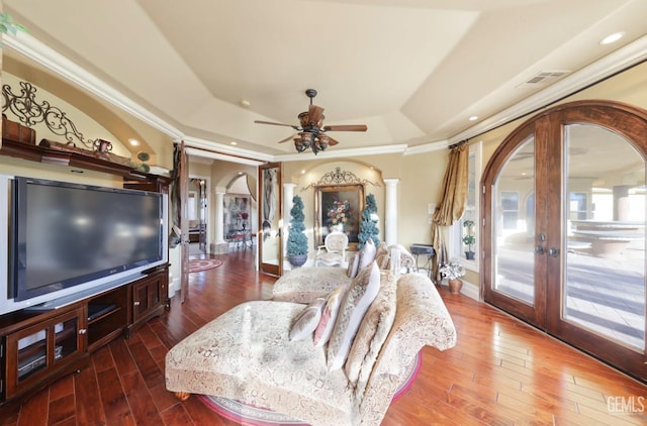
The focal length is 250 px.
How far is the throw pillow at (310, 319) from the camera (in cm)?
185.7
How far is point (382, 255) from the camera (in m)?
2.918
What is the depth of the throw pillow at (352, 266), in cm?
332.4
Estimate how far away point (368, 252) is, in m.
3.168
